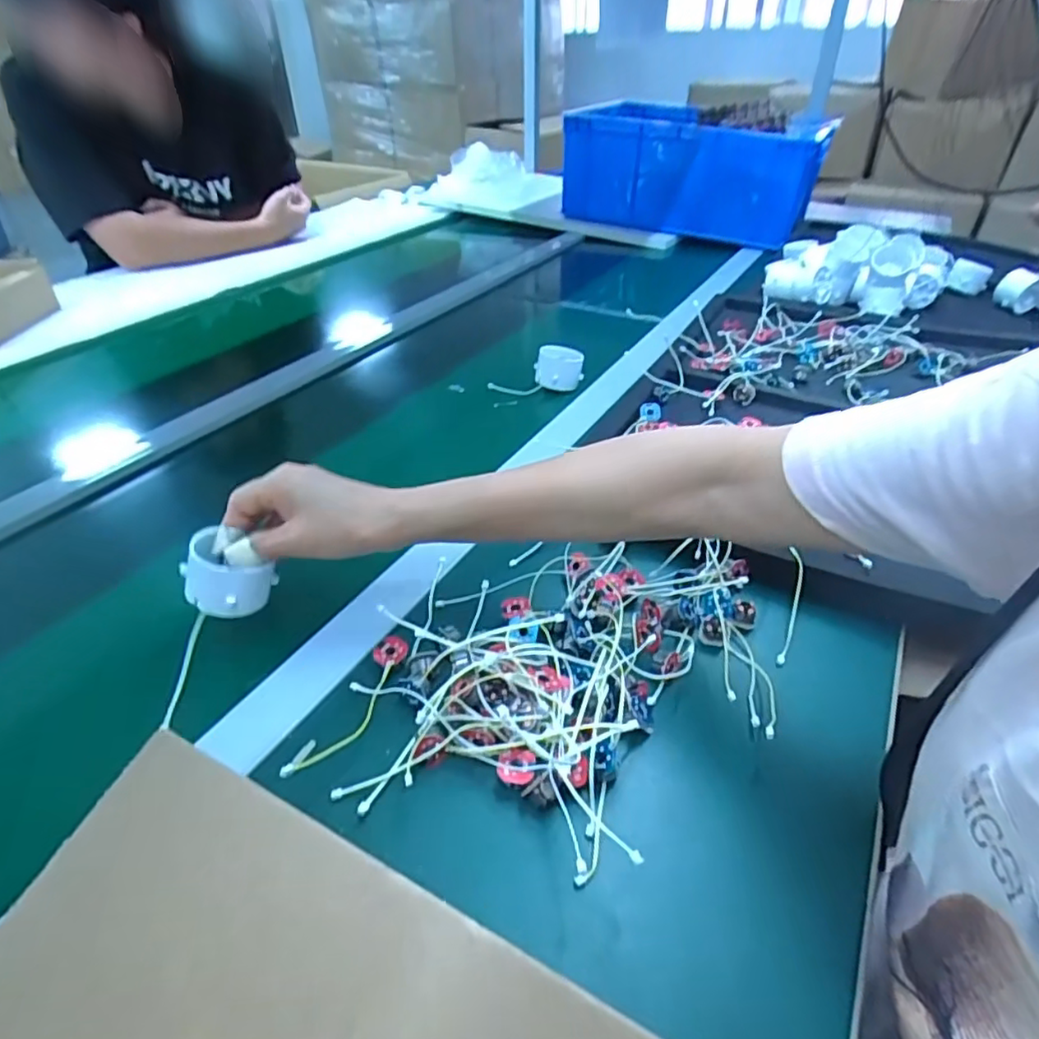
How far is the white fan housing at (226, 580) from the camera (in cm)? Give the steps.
Edge pixels: (187, 549), (268, 601)
Actual span ≈ 6.2 cm
Apparent span = sqrt((268 - 187)^2 + (601 - 549)^2) = 96 px
Focal length ≈ 620 px
Depth = focal length * actual span / apparent span = 620 * 6.2 / 96 = 40.0 cm
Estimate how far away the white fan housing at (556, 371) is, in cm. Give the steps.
Edge pixels: (533, 367), (583, 367)
Actual span ≈ 5.6 cm
Apparent span = 583 - 533 = 50 px
Depth = focal length * actual span / apparent span = 620 * 5.6 / 50 = 69.4 cm
